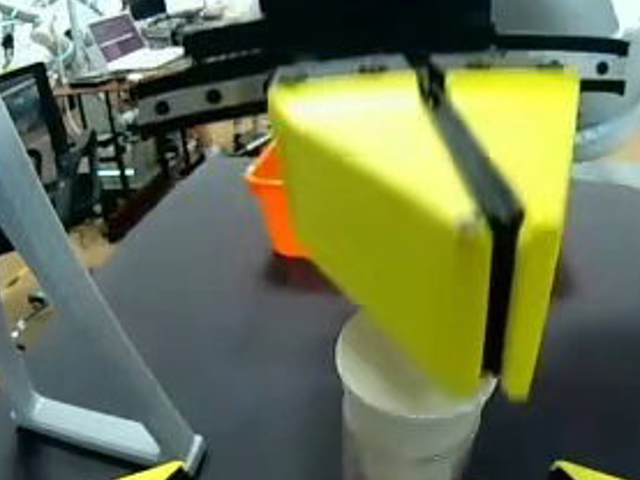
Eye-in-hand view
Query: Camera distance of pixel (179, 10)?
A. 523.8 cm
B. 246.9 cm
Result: A.
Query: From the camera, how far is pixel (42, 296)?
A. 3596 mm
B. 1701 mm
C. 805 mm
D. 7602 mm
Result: B.
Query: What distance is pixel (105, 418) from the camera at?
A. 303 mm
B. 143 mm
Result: A.
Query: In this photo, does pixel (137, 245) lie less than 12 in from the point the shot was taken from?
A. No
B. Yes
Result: A.
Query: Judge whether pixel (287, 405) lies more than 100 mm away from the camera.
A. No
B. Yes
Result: B.
